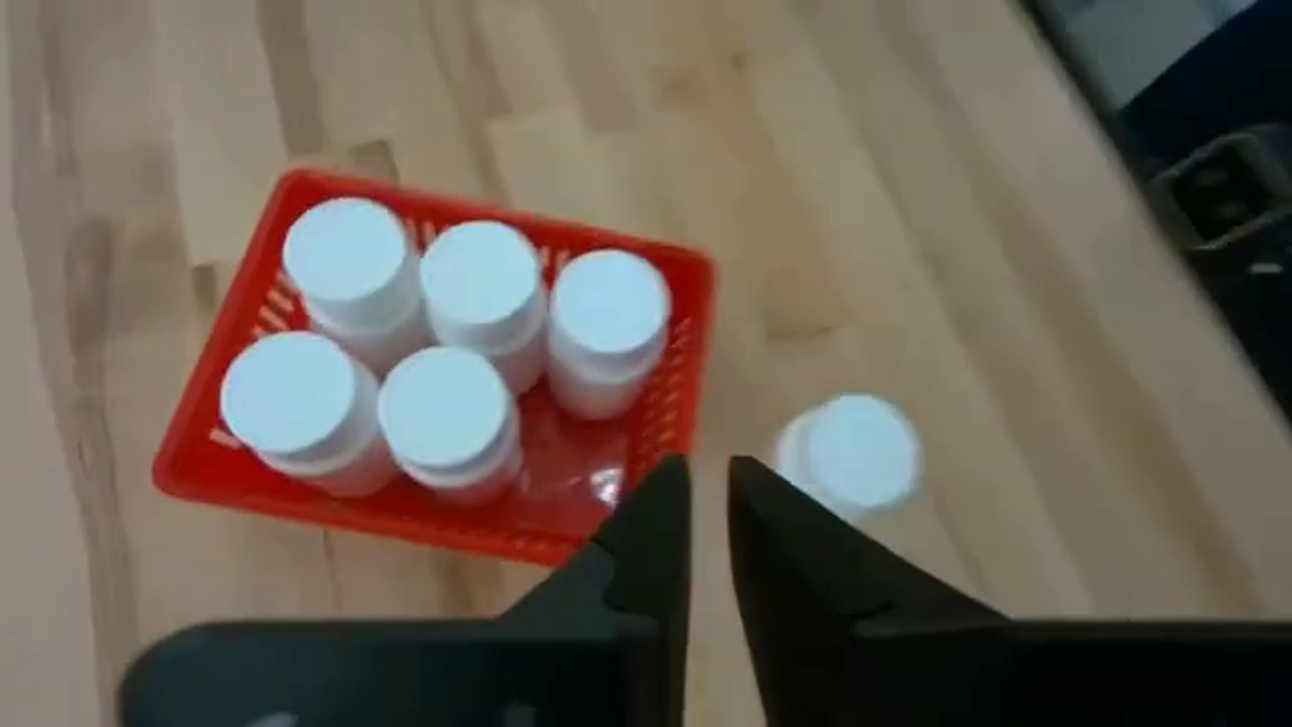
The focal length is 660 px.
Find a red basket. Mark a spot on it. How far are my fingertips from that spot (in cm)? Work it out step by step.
Where the fingertips would meet: pixel (712, 484), depth ≈ 11.0 cm
Red basket: pixel (590, 461), depth ≈ 25.6 cm
Forward = object depth − fingertip depth = 25.6 − 11.0 = 14.6 cm
Right of the fingertips ≈ -3.4 cm
Down from the fingertips ≈ 1.7 cm
Straight-line distance = √(forward² + right² + down²) = √(14.6² + (-3.4)² + 1.7²) = 15.1 cm
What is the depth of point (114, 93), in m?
0.28
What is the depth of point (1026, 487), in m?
0.28
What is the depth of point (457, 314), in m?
0.19
